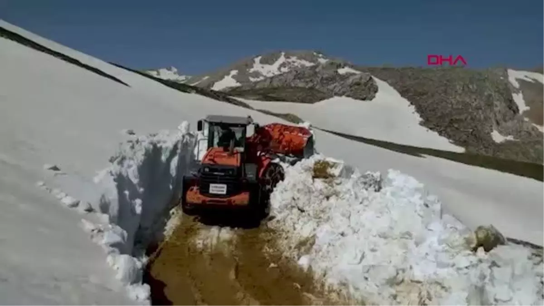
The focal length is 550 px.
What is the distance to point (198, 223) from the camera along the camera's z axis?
46.4ft

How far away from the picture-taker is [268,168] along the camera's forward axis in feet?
51.1

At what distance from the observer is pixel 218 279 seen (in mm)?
10719

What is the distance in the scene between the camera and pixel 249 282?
10688 millimetres

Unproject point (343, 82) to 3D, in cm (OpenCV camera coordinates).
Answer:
(972, -951, 7419)

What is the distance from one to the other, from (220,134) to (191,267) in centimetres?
523

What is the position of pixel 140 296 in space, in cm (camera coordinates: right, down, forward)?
(-195, 212, 812)

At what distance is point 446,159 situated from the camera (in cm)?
4016

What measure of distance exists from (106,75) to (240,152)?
92.2ft

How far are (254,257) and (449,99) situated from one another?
6052 centimetres

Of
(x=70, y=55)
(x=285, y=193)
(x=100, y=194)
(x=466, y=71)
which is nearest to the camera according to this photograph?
(x=100, y=194)

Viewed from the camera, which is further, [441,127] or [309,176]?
[441,127]

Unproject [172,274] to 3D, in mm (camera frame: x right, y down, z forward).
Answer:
(-1965, 2408, 10828)

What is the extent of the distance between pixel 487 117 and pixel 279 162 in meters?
56.6

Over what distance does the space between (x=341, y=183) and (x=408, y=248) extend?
185 inches

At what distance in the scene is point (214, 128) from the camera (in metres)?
15.8

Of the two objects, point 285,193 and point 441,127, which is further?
point 441,127

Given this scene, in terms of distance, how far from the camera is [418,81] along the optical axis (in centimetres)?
7400

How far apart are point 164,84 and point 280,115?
10694 millimetres

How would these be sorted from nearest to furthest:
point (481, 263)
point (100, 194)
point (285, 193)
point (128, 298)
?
point (128, 298) < point (481, 263) < point (100, 194) < point (285, 193)

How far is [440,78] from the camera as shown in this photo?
71.6 m

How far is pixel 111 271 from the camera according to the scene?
27.1 ft

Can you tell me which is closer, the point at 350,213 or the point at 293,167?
the point at 350,213
